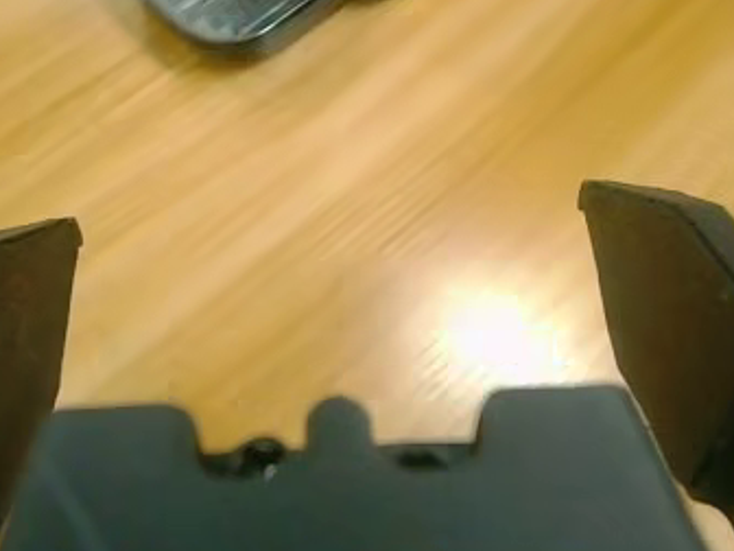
The point at (553, 97) and the point at (263, 208) differ in depth, and the closer of them is the point at (263, 208).
The straight-line distance between the point at (381, 239) and the point at (573, 305) is nine centimetres.
The point at (494, 534) lies at roughly five centimetres from the camera.
